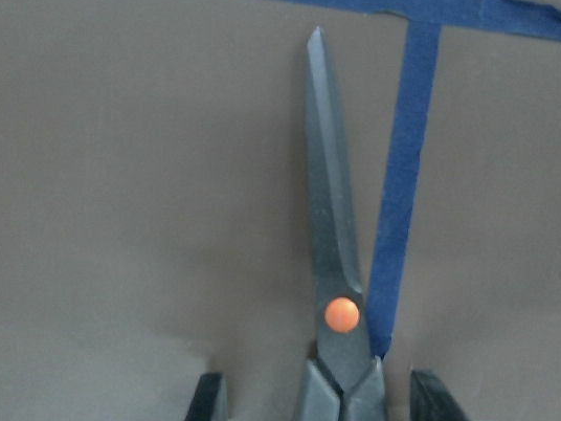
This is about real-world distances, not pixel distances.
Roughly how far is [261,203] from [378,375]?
0.203 feet

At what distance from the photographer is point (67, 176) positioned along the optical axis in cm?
14.0

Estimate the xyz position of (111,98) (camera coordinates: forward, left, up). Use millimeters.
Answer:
(138, 48, 32)

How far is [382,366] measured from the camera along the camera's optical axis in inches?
5.97

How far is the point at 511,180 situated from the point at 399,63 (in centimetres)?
4.9

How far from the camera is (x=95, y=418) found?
0.15 meters

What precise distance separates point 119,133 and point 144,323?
57 mm

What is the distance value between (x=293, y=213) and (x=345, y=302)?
0.100 ft

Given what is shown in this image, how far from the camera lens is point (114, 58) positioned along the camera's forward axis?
0.449 ft

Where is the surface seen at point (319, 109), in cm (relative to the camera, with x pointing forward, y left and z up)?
(14.0, -1.1, 2.9)

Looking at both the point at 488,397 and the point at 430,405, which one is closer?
the point at 430,405

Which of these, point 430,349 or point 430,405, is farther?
point 430,349

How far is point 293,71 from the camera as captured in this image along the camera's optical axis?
139mm

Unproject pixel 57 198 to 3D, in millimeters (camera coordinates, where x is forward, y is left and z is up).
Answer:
(141, 65, 3)

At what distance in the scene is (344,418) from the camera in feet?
0.47

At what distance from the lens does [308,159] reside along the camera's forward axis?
5.57 inches

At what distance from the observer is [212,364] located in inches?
5.88

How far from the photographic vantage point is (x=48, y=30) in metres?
0.14

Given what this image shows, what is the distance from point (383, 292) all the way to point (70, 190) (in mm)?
98

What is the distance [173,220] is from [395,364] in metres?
0.08
